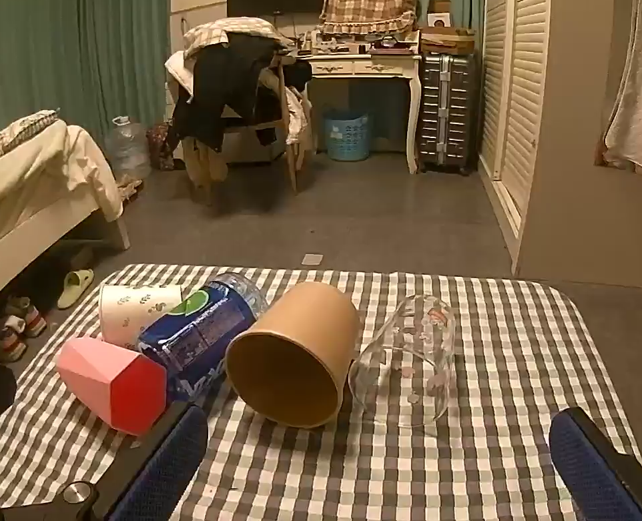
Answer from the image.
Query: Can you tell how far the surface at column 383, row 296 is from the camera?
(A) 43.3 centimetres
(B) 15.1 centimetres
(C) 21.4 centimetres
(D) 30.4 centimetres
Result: A
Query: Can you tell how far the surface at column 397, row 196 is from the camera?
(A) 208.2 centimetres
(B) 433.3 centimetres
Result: A
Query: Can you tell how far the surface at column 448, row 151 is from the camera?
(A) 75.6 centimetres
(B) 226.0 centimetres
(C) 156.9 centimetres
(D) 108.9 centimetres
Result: B
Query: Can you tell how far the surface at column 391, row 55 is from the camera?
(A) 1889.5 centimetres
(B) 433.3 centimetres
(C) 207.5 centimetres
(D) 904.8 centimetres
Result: C
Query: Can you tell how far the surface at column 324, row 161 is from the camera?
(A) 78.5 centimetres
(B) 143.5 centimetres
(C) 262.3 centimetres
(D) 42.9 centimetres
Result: C
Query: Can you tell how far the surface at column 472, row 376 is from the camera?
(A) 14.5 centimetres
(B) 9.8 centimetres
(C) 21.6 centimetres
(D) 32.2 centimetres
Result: D
